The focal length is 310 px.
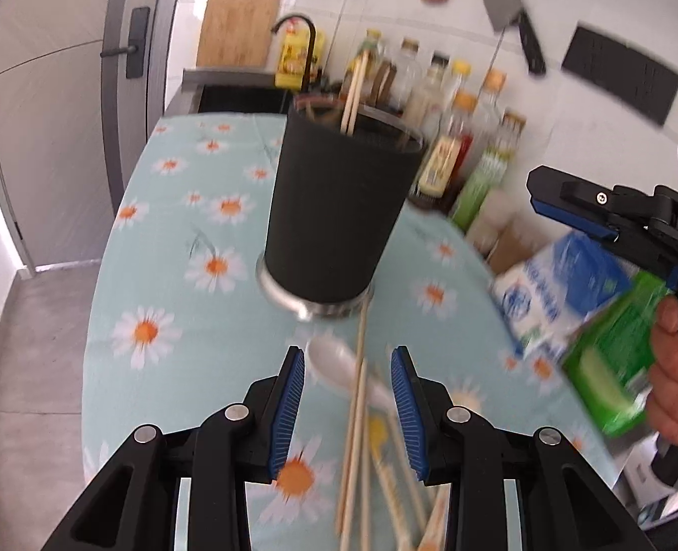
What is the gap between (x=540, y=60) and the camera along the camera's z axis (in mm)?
297

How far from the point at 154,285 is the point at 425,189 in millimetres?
388

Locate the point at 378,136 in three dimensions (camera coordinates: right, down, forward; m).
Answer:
(0.034, -0.122, 0.254)

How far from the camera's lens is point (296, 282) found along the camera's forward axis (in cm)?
25.9

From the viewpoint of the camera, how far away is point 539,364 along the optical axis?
11.61 inches

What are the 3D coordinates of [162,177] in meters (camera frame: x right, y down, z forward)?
(-0.255, -0.142, 0.381)

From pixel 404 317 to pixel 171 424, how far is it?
23.0cm

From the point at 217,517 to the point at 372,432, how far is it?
0.588ft

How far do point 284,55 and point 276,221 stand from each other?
3.228 ft

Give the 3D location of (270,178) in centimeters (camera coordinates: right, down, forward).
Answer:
(-10.2, -14.3, 43.7)

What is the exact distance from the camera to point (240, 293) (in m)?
0.274

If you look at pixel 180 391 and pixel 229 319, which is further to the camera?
pixel 229 319

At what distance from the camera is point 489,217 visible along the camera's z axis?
38.2 cm

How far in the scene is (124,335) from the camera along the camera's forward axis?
0.209 metres

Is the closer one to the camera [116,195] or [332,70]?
[332,70]

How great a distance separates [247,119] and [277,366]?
23.15 inches

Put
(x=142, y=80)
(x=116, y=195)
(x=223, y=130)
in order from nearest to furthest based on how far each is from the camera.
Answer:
(x=223, y=130) → (x=142, y=80) → (x=116, y=195)

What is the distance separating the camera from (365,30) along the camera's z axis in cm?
73.1

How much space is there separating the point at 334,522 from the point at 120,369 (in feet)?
0.624

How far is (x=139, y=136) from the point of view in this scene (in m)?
0.947

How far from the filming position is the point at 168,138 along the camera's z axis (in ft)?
1.562

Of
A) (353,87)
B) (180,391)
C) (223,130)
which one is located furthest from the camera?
(223,130)

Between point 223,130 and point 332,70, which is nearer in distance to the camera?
point 223,130
